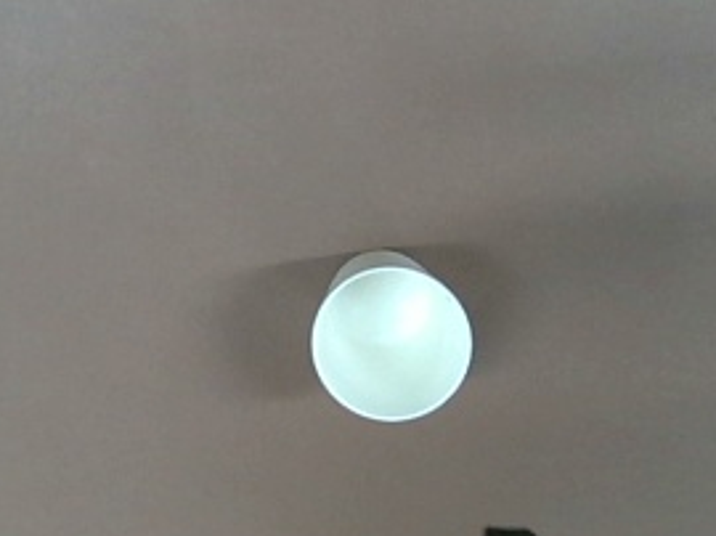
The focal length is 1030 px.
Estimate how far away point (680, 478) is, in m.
0.59
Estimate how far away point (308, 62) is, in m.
0.56
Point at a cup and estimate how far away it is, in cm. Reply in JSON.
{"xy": [388, 340], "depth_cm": 51.7}
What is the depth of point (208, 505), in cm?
60.0
